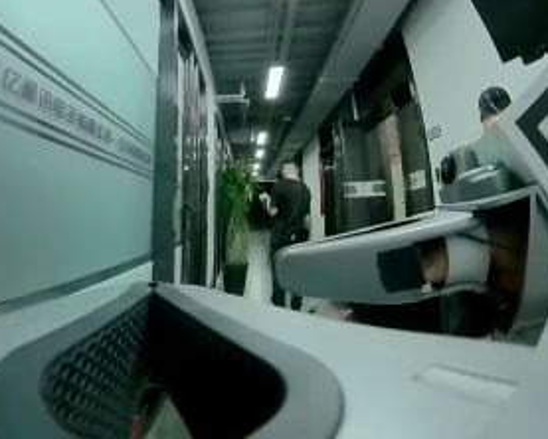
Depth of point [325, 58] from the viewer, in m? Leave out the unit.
4.850
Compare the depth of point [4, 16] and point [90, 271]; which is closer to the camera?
point [4, 16]
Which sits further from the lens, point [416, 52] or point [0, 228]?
point [416, 52]
